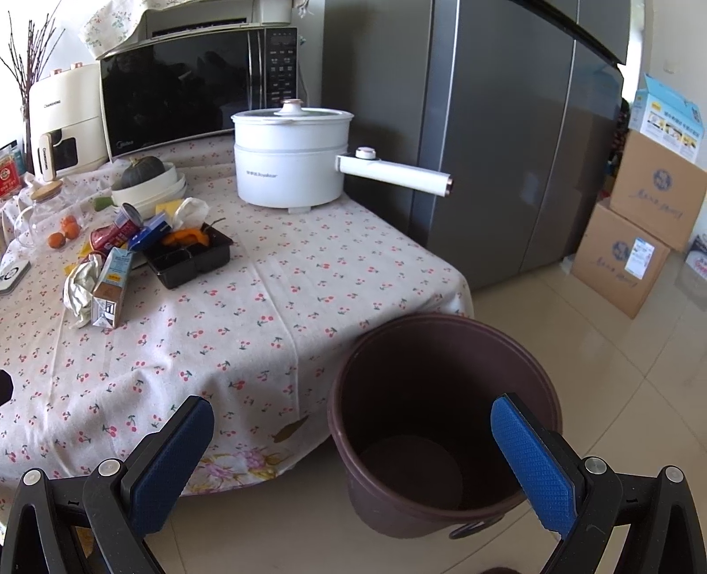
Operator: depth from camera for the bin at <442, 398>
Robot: 45.5 centimetres
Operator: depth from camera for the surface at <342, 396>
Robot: 30.8 centimetres
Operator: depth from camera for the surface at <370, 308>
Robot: 36.6 centimetres
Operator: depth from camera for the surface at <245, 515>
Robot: 41.1 centimetres
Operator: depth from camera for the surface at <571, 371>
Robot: 62.4 centimetres
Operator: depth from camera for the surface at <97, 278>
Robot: 30.0 centimetres
